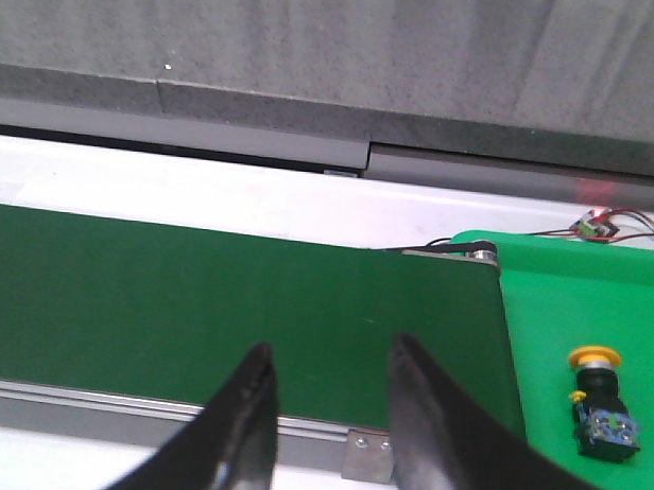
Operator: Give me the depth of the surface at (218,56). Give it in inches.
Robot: Approximately 22.5 in.
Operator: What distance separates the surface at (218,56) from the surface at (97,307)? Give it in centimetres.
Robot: That's roughly 32.6 cm.
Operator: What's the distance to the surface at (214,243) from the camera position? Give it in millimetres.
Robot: 413 mm or so.
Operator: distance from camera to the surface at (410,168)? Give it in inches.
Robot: I'd estimate 23.2 in.
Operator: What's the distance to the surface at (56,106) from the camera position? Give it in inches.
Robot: Estimated at 22.6 in.
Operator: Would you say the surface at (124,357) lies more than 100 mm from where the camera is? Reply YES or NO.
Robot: YES.
